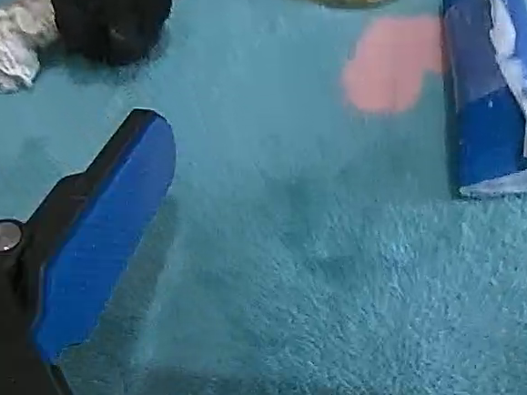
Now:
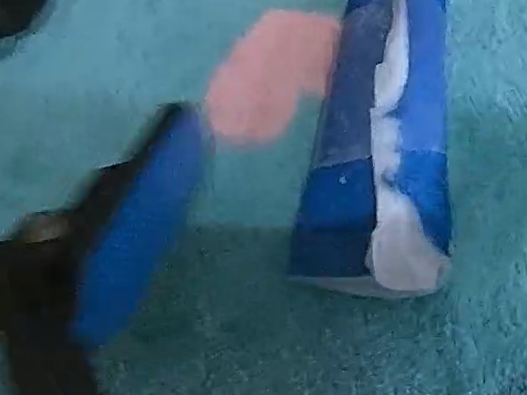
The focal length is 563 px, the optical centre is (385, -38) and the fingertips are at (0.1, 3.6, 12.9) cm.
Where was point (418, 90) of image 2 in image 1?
[524, 41]
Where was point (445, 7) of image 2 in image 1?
out of view
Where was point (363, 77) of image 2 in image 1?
[480, 41]
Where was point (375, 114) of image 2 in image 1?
[499, 59]
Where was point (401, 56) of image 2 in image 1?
[507, 21]
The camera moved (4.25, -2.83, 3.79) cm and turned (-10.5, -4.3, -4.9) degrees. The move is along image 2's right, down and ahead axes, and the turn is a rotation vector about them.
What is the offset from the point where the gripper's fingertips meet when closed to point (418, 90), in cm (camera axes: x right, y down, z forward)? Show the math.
Same point in image 1: (524, 41)
Lens distortion: small
Corrected for the turn = (524, 41) rotated by (10.5, 4.3, 4.9) degrees = (565, -49)
Shift in x = 565 - 418 = 147 px
Pixels from centre = 565 - 385 = 180 px
Depth = (focal length * move right - pixels from centre * move ahead) / shift = (563 * 4.25 - 180 * 3.79) / 147 = (2392.75 - 682.2) / 147 = 1710.55 / 147 = 11.6 cm
Right of the camera = (x - centre x) * depth / focal length = (418 - 385) * 11.6 / 563 = 0.7 cm
Down from the camera = (y - centre y) * depth / focal length = (90 - (-38)) * 11.6 / 563 = 2.6 cm
From the fingertips = (right, down, depth) - fingertips = (0.7, 2.6, 11.6) - (0.1, 3.6, 12.9) = (0.6, -1.0, -1.3) cm
Would closing now pinch that exact spot? maybe
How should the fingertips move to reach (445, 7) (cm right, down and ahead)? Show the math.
Same point in image 1: out of view, so can't triangulate
Depth ≈ 13.4 cm
Right of the camera = (x - centre x) * depth / focal length = (445 - 385) * 13.4 / 563 = 1.4 cm
Down from the camera = (y - centre y) * depth / focal length = (7 - (-38)) * 13.4 / 563 = 1.1 cm
From the fingertips = (right, down, depth) - fingertips = (1.4, 1.1, 13.4) - (0.1, 3.6, 12.9) = (1.3, -2.5, 0.5) cm
Would closing now pinch that exact spot? no
